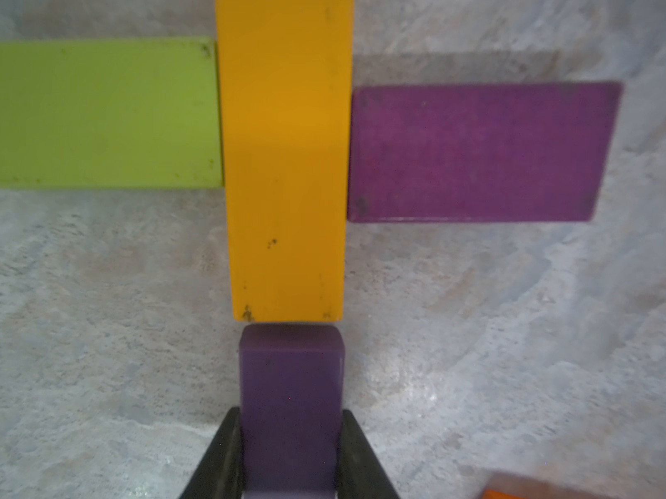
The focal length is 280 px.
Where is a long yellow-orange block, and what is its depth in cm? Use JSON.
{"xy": [284, 44], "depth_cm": 5.8}
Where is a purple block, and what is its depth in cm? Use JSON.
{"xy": [465, 153], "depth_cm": 6.3}
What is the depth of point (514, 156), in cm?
6.3
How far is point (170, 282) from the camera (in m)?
0.085
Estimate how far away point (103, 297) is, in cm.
8.7
